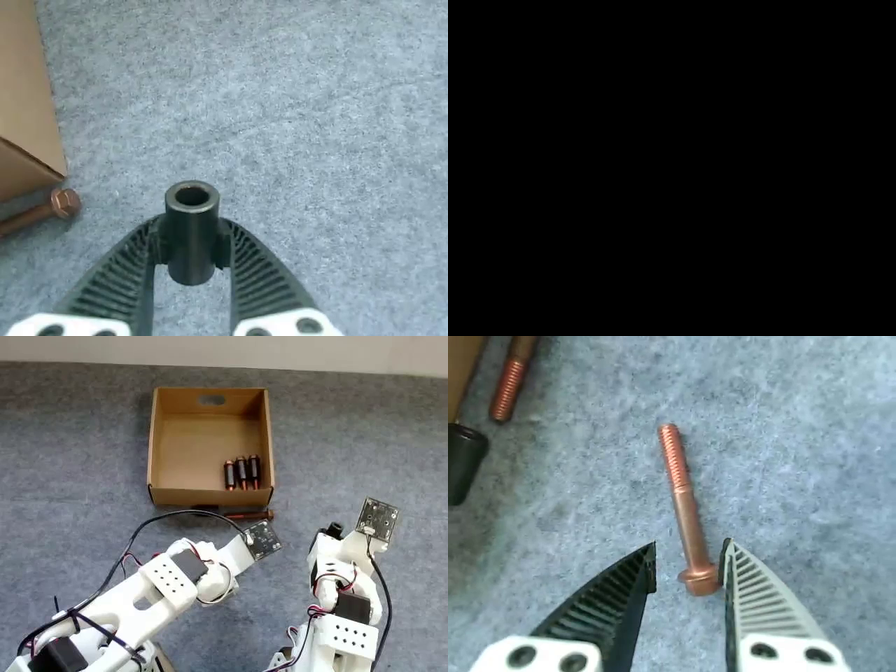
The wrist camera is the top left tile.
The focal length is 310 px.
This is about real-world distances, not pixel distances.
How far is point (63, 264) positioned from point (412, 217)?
20.5cm

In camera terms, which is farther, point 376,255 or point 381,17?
point 381,17

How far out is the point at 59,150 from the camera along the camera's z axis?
21.4 centimetres

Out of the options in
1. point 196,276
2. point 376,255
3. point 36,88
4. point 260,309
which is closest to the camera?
point 260,309

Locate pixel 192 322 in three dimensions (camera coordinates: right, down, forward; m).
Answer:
(-0.020, 0.083, 0.170)

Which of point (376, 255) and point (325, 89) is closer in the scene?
point (376, 255)

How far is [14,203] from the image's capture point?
20.5cm

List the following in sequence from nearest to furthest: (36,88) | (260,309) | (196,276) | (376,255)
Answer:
(260,309) < (196,276) < (376,255) < (36,88)

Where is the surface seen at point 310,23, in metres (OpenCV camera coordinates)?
(0.062, -0.110, 0.241)

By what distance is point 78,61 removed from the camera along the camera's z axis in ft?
0.805

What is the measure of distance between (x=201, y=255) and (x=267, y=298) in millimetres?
35

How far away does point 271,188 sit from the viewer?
194mm

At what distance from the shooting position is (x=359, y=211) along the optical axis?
0.604 feet

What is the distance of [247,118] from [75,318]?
0.534 feet

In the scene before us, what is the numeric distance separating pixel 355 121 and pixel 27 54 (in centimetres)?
22.4

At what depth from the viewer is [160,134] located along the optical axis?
0.707 feet

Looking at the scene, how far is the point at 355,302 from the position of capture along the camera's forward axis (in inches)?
6.54

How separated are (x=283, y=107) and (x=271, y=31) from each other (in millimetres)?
68

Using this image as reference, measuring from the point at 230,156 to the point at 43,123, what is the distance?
0.123m

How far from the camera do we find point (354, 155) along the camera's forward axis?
7.77 inches

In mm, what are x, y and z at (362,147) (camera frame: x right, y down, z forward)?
(84, -13, 199)

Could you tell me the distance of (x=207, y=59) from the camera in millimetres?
236

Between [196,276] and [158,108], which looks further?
[158,108]
